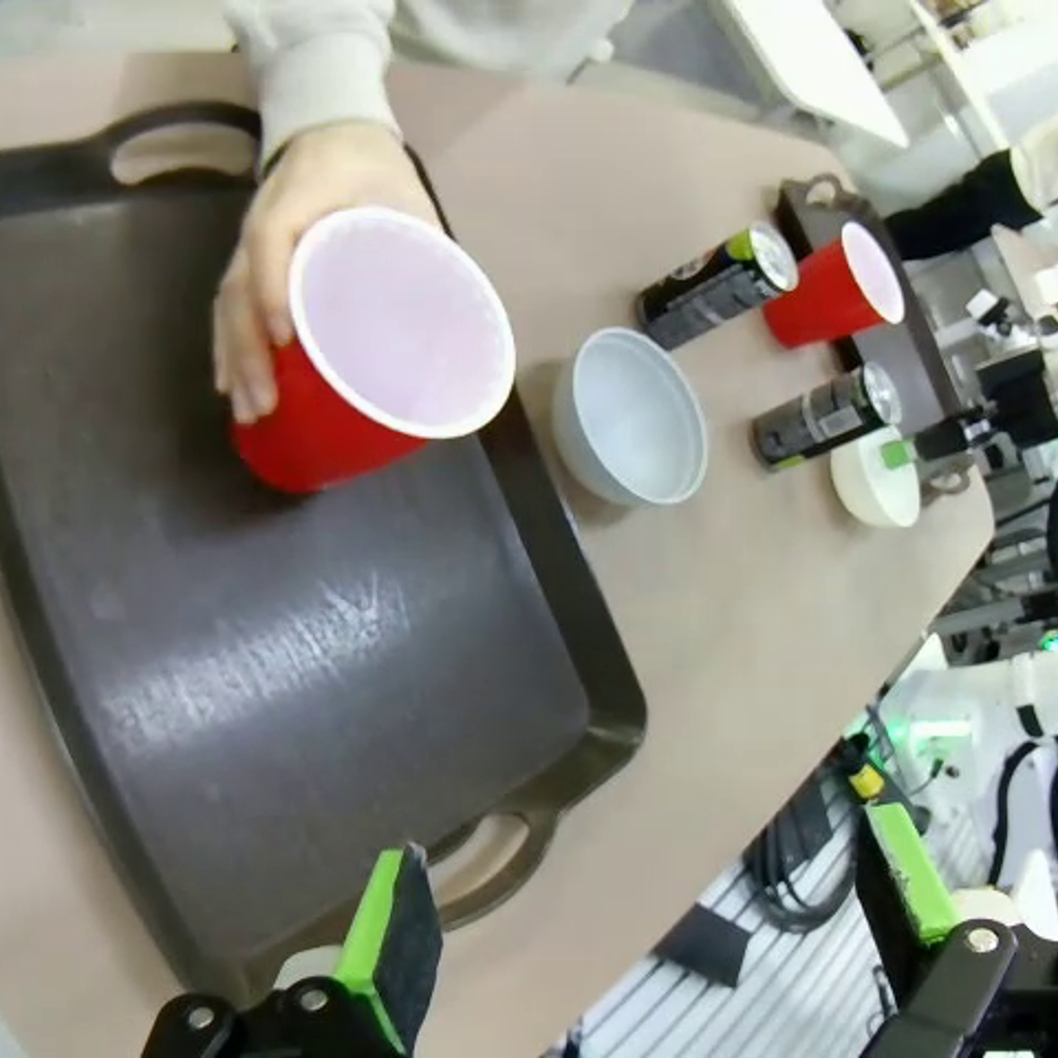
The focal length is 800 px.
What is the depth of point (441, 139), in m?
0.500
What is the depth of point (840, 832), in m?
0.841
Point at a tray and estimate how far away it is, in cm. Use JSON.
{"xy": [289, 688], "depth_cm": 34.4}
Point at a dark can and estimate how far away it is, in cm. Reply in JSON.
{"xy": [750, 265], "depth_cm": 52.1}
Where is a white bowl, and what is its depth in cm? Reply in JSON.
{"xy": [629, 424], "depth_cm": 52.5}
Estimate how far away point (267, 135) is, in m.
0.321
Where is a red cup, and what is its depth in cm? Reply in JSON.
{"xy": [849, 292], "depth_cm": 65.1}
